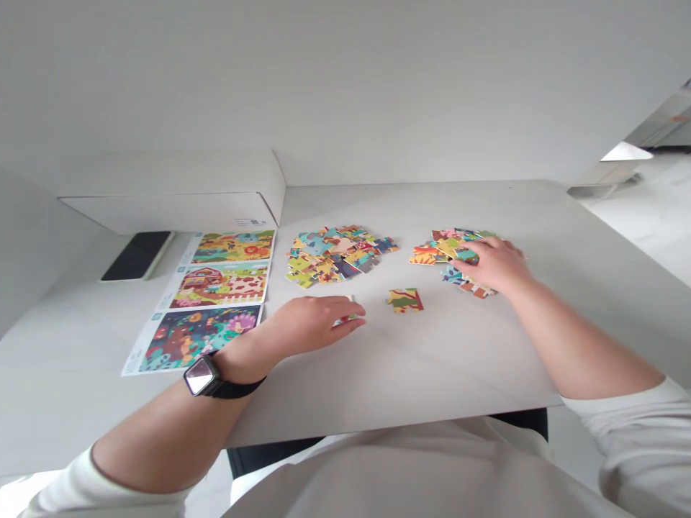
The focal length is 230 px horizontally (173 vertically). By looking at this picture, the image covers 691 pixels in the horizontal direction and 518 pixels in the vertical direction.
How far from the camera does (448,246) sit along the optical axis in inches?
18.31

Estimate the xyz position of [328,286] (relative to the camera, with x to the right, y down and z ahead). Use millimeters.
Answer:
(-30, 70, 438)

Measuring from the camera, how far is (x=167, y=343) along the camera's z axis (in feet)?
1.265

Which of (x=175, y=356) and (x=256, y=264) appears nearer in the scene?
(x=175, y=356)

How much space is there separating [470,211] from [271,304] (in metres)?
0.567

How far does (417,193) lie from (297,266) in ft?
1.480

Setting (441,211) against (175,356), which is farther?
(441,211)

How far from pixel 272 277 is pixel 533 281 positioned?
1.511 feet

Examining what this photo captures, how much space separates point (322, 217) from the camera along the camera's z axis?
58.0 cm

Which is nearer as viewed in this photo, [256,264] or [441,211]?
[256,264]

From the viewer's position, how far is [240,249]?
20.54 inches

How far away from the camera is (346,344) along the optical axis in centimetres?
34.3

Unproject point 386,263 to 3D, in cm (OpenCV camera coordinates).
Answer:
(8.9, 1.1, 46.6)

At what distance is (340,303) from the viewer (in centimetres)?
30.4

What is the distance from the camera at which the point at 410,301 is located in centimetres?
39.9

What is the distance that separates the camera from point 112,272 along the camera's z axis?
1.680ft

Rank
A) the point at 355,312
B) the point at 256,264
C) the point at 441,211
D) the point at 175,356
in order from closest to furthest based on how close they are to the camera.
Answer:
the point at 355,312 < the point at 175,356 < the point at 256,264 < the point at 441,211

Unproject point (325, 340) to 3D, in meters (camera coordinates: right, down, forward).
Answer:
(-0.025, 0.140, 0.293)

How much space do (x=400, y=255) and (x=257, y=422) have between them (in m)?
0.413

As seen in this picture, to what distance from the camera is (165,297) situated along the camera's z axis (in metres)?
0.452

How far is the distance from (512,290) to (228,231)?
0.600 metres

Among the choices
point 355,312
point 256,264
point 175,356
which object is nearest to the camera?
point 355,312

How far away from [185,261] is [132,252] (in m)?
0.134
